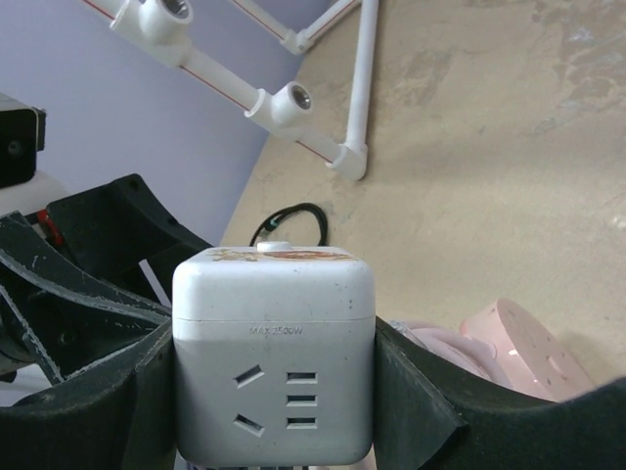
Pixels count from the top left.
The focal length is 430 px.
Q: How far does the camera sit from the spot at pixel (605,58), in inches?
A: 14.5
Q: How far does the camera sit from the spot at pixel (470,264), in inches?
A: 15.2
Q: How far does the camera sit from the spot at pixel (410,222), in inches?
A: 18.1
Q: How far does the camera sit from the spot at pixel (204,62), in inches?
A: 15.6
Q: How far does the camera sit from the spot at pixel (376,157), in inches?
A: 21.5
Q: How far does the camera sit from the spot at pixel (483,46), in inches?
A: 18.8
